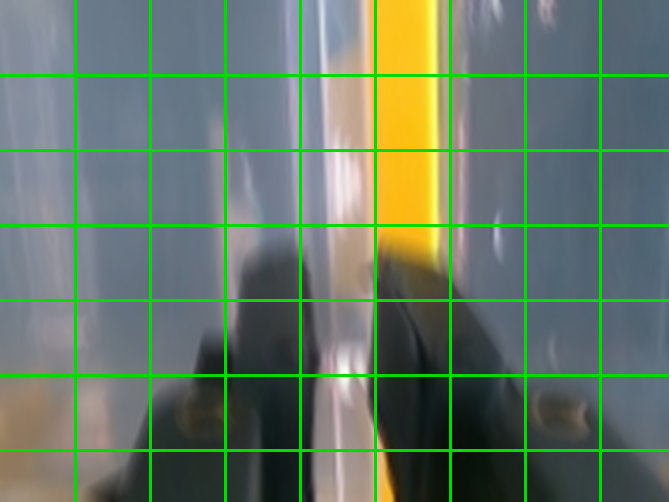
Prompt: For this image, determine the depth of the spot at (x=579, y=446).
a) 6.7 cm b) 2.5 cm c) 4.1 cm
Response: a) 6.7 cm

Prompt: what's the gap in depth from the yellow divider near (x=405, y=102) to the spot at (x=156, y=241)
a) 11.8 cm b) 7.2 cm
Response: b) 7.2 cm

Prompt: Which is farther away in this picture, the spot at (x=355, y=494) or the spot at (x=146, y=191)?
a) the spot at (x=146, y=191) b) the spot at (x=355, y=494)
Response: a) the spot at (x=146, y=191)

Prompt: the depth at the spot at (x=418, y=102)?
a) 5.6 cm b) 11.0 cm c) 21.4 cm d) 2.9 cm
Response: b) 11.0 cm

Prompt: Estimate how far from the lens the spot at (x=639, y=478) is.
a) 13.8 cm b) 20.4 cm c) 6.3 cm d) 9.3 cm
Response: c) 6.3 cm

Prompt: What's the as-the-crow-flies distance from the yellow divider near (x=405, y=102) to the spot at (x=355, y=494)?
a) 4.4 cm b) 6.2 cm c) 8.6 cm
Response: b) 6.2 cm

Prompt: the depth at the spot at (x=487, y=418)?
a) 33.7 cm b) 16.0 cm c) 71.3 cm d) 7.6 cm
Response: d) 7.6 cm

